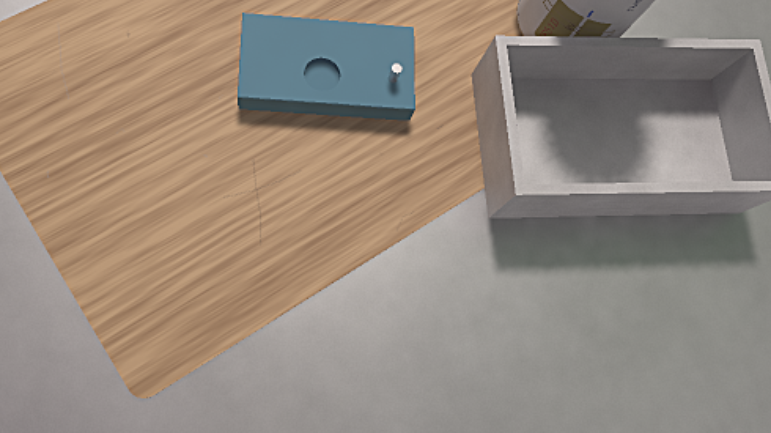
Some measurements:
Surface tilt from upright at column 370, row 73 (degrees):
90
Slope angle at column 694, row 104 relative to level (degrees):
0
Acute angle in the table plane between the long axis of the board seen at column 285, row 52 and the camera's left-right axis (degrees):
0
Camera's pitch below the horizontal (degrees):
69
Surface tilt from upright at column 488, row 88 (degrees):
0
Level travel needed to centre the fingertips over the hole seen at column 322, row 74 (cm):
21
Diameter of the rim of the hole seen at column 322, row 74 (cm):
2
